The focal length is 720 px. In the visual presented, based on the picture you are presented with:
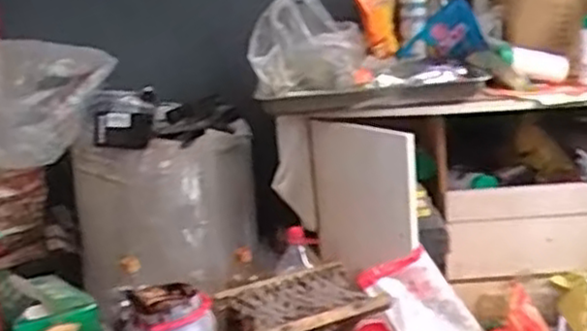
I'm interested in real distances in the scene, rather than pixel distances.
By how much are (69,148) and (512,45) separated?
3.280ft

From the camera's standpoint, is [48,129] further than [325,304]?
Yes

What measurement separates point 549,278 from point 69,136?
1105 millimetres

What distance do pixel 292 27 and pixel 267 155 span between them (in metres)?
0.286

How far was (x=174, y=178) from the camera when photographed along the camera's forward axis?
4.955 ft

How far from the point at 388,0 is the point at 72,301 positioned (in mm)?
957

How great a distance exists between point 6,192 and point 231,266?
551mm

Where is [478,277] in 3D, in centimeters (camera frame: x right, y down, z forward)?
(41.2, 24.9, 159.7)

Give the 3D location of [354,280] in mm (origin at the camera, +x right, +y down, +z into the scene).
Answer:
(119, 223, 1413)

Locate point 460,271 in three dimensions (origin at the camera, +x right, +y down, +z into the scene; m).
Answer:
(0.371, 0.234, 1.589)

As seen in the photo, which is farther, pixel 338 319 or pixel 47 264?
pixel 47 264

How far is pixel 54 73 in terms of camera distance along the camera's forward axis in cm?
153.2

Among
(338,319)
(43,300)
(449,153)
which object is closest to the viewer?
(338,319)

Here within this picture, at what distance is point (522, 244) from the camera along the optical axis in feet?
5.178

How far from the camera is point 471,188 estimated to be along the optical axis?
1600mm

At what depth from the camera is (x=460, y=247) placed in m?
1.592

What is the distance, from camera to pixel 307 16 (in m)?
1.496

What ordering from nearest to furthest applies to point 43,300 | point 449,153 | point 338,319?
point 338,319 → point 43,300 → point 449,153

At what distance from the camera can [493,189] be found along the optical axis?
5.200 ft

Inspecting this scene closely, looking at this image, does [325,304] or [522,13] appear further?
[522,13]

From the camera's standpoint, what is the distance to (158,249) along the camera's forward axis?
1613 mm

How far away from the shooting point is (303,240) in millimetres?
1529

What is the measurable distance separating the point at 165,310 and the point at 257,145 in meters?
0.425
